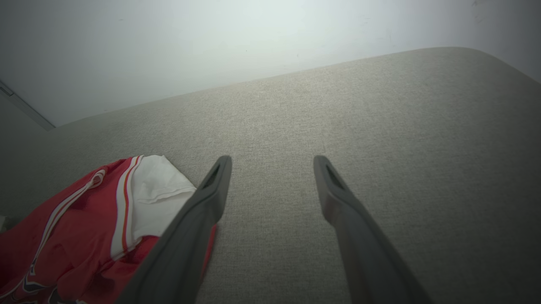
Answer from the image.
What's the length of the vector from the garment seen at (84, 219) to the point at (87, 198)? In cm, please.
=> 3.9 cm
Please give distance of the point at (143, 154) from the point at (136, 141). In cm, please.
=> 4.9 cm
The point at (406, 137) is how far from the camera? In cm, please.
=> 22.6 cm
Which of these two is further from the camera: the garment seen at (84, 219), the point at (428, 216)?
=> The garment seen at (84, 219)
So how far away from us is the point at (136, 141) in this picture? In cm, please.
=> 34.6 cm
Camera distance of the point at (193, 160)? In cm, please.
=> 27.8 cm
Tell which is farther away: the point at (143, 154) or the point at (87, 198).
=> The point at (143, 154)
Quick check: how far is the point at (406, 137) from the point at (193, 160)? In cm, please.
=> 26.1 cm
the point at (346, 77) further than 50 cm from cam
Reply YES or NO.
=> NO
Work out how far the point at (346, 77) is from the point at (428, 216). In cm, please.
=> 24.8 cm
